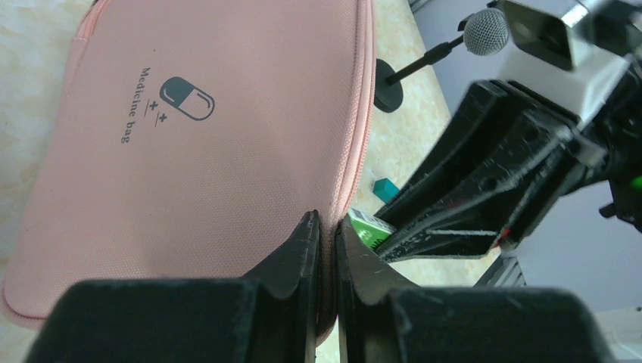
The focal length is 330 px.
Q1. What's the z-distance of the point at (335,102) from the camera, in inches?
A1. Around 6.3 in

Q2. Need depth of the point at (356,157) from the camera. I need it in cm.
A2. Around 14.5 cm

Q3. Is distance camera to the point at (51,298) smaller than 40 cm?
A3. Yes

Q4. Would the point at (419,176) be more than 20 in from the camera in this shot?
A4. No

